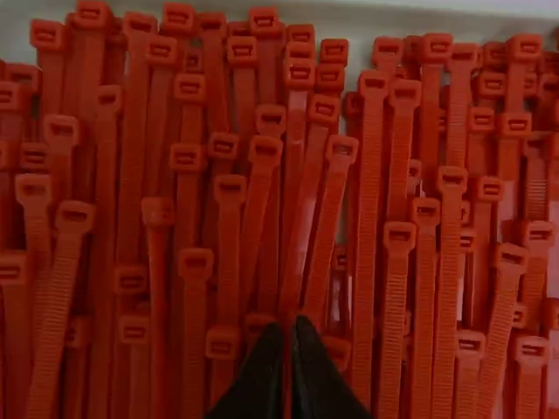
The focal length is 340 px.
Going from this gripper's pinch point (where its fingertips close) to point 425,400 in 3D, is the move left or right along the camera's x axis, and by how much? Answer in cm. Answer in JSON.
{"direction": "right", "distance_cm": 4.1}

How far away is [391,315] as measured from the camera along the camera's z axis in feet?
0.33

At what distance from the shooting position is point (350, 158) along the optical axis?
0.10 m

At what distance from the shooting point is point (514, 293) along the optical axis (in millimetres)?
103

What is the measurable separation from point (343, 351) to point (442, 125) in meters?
0.08

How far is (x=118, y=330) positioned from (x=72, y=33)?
8.9 cm

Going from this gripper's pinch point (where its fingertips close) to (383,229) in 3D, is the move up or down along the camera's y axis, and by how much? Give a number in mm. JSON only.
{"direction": "up", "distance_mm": 30}

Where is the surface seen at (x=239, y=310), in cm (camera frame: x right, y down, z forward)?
(-1.4, 2.8, 9.9)

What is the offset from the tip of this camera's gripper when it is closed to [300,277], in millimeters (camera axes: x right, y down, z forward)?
(3, -15, 6)

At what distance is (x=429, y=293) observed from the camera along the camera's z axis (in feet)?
0.34

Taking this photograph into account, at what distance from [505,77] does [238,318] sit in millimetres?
115

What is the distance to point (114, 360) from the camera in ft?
0.32

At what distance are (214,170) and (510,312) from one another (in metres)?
0.10

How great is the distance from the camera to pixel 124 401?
0.10m

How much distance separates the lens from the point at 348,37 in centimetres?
11.2

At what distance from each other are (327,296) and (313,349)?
0.100 feet

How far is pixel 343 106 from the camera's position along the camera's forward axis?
11.1 cm

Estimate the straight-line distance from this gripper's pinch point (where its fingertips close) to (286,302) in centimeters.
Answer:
1.0

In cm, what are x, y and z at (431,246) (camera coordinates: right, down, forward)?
(4.4, 1.0, 10.3)

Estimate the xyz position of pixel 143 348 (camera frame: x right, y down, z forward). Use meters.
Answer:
(-0.041, 0.039, 0.096)

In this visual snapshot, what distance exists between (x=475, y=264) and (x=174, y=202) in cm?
9.5

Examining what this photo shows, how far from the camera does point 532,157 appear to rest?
4.31 inches

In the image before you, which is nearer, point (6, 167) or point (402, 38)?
point (6, 167)
